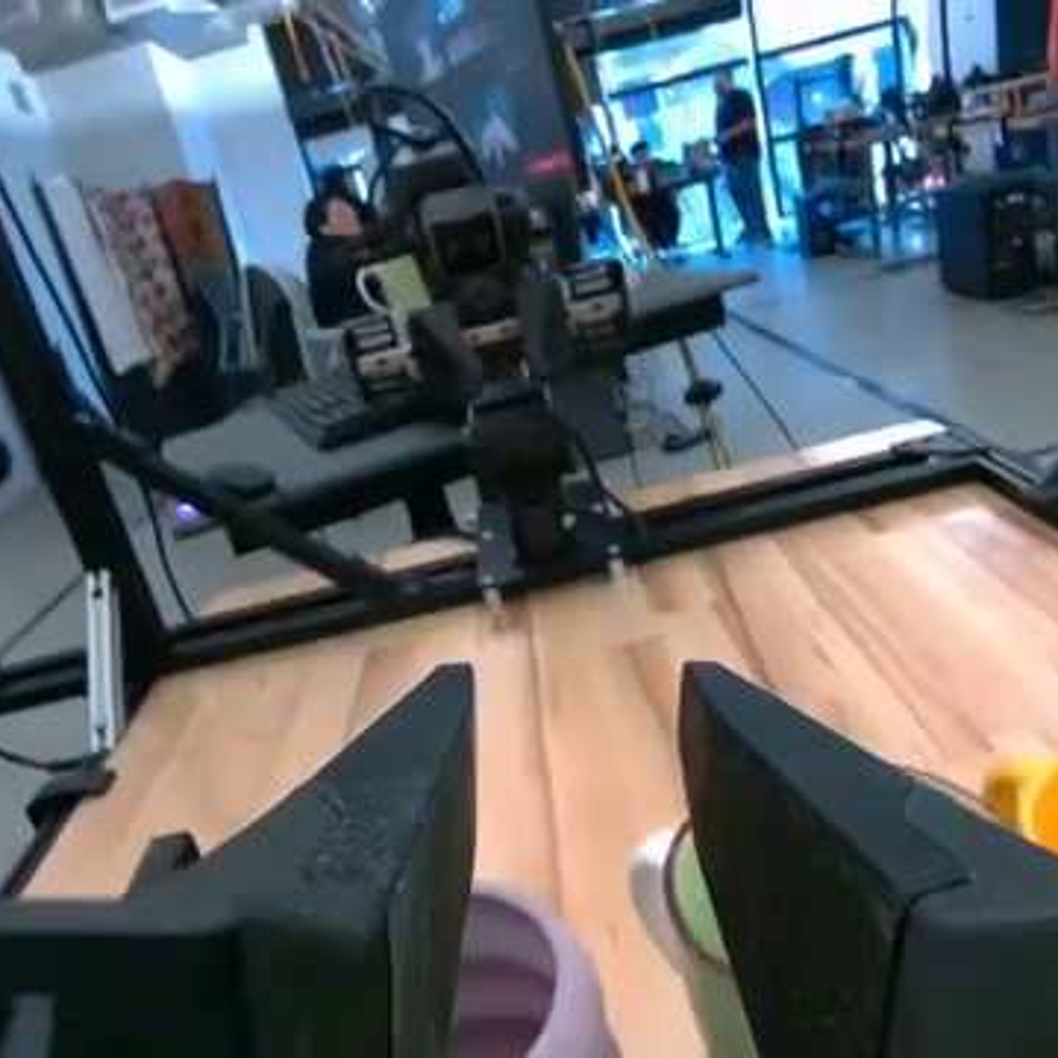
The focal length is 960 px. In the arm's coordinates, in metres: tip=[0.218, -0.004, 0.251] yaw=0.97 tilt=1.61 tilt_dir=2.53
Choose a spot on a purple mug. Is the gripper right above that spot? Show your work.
Purple mug: pixel (527, 1000)
Where the gripper would land: below the image
Error right in the image ≈ -0.038 m
Error up in the image ≈ 0.116 m
Image right, in the arm's axes = (cos(yaw), sin(yaw)) = (cos(0.97), sin(0.97)) = (0.565, 0.825)
Image up, in the arm's axes = (-sin(yaw), cos(yaw)) = (-0.825, 0.565)
Move = error right * image right + error up * image up = -0.038 * (0.565, 0.825) + 0.116 * (-0.825, 0.565) = (-0.117, 0.034) m
New position = tip + move = (0.218, -0.004) + (-0.117, 0.034) = (0.101, 0.030) m
Length of the move = sqrt((-0.117)^2 + 0.034^2) = 0.122 m
Lined up (within 0.02 m)? 0.122 >= 0.02, so no
